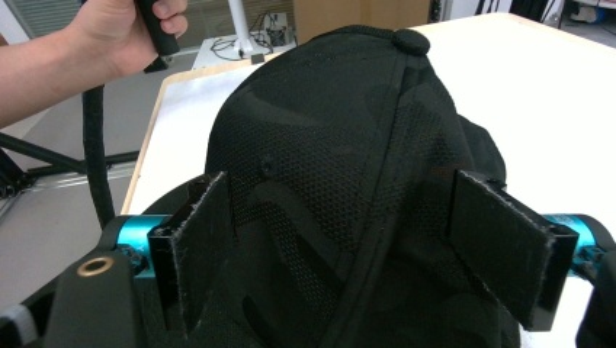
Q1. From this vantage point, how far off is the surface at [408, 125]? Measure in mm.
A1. It's about 103 mm away.

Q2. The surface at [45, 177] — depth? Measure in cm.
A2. Around 139.7 cm.

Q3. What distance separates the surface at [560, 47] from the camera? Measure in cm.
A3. I'd say 37.7 cm.

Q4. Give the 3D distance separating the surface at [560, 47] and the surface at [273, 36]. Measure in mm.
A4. Best guess: 1842 mm.

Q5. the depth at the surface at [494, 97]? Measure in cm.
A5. It's roughly 30.6 cm from the lens.

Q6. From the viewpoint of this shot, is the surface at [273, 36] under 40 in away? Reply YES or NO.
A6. NO

